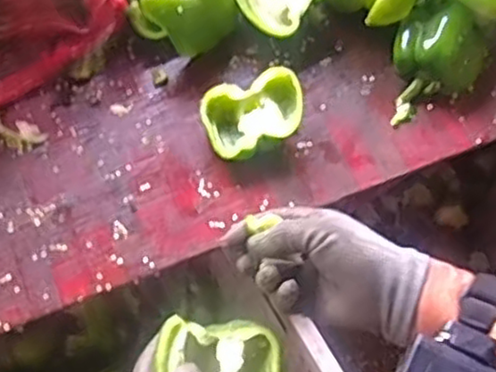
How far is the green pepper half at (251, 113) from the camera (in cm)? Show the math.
Edge pixels: (205, 131), (304, 98)
Actual size ~ 8.8 cm
Apparent size = sqrt((304 - 205)**2 + (131 - 98)**2) = 104 px
Focal length ~ 690 px
Distance from the camera = focal length * actual size / apparent size = 690 * 8.8 / 104 = 58.4 cm
